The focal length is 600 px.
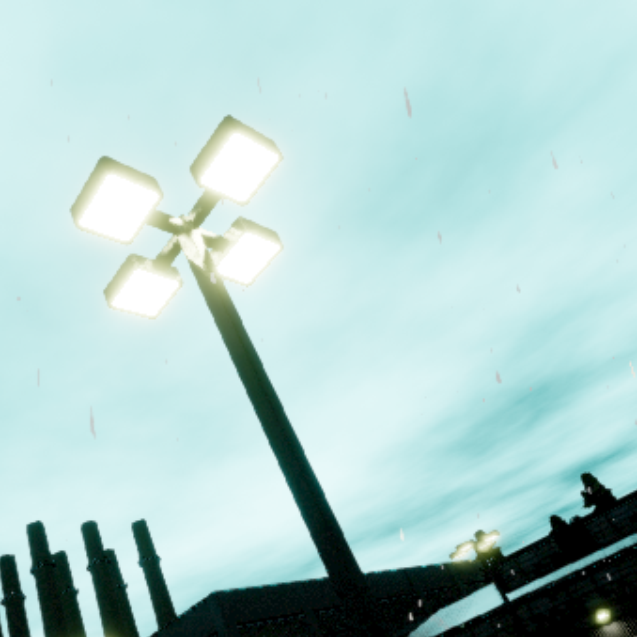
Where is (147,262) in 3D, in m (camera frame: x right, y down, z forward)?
(-1.97, -0.63, 6.72)

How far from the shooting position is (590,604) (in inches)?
1331

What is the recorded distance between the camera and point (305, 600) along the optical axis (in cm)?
4308

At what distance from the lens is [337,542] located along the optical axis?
450 cm

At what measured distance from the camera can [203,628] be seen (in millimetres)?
37451

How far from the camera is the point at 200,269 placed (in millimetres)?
6170

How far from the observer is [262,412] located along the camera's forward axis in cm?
522

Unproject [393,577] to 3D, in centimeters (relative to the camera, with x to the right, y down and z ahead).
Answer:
(653, 2349, 5366)

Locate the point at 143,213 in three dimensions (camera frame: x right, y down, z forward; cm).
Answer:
(-179, -105, 605)

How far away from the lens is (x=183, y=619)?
38816 millimetres

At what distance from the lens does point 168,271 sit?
6.90 meters

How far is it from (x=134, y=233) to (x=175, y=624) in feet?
134

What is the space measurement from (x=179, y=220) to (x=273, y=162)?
44.6 inches

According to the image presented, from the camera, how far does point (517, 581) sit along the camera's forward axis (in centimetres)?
3906

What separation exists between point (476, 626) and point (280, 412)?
3762cm
